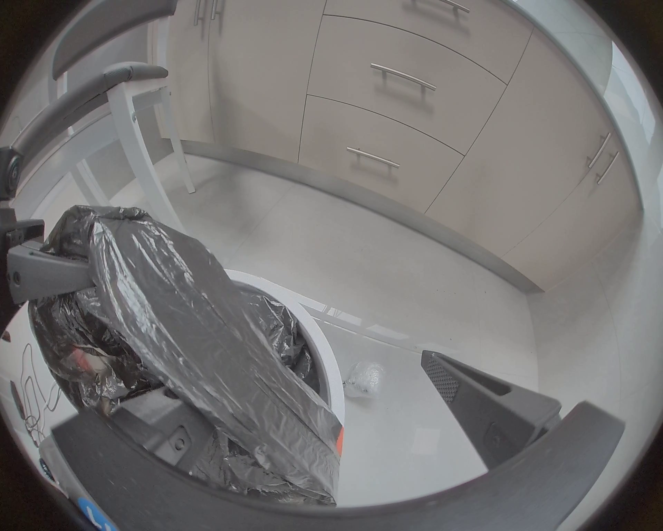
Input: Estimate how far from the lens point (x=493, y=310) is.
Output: Around 539 mm
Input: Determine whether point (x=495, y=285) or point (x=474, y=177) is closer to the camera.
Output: Point (x=474, y=177)
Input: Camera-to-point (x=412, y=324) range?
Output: Around 448 mm
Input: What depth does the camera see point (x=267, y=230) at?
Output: Around 515 mm
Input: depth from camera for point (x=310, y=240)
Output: Around 527 mm
